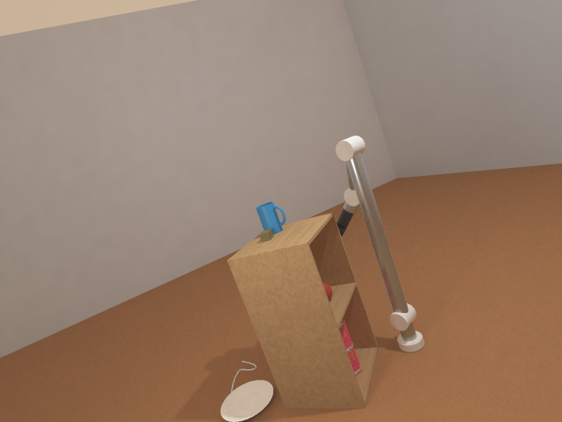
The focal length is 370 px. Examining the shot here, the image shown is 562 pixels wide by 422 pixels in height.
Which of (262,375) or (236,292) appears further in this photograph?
(236,292)

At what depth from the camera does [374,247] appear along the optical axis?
1.295 m

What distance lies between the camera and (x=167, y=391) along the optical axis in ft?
5.440

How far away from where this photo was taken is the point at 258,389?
1.425 meters

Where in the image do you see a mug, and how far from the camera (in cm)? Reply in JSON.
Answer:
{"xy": [270, 217], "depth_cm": 131.2}

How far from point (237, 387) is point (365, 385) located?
522mm

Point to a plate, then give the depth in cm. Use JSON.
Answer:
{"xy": [246, 401], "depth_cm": 138.6}

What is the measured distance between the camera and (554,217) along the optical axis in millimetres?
1987

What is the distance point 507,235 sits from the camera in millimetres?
1981

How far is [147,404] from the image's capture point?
1611mm

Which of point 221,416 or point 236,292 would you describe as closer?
point 221,416

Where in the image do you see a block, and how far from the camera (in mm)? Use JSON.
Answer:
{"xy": [266, 235], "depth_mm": 1256}

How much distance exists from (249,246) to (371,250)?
1.419m

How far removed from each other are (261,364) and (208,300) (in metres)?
1.143

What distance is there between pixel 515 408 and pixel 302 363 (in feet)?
1.962

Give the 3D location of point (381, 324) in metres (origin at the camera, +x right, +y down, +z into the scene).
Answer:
(0.432, 0.490, 1.576)

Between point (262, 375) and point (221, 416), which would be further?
point (262, 375)

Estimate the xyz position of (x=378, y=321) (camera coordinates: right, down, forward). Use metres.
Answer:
(0.428, 0.486, 1.605)

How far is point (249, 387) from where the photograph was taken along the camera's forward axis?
1449mm

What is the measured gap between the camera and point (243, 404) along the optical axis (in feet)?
4.506
